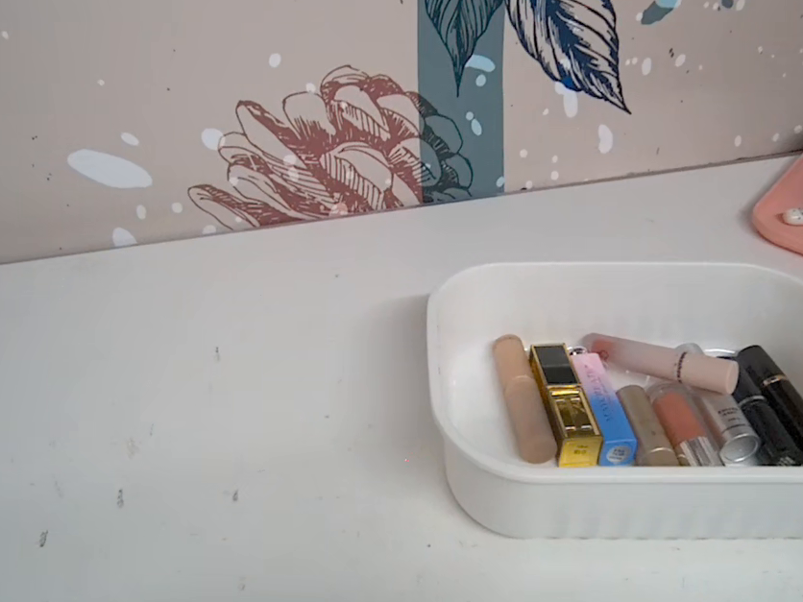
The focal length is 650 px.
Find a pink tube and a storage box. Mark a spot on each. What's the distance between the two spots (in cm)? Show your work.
Pink tube: pixel (650, 359), depth ≈ 40.3 cm
Storage box: pixel (669, 303), depth ≈ 41.9 cm
Gap in the image plane ≈ 3.8 cm
Depth gap = 41.9 - 40.3 = 1.6 cm
Straight-line distance = √(gap in the image plane² + depth gap²) = √(3.8² + 1.6²) = 4.1 cm
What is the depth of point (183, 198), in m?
0.589
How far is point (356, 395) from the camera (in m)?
0.418
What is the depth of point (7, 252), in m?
0.569
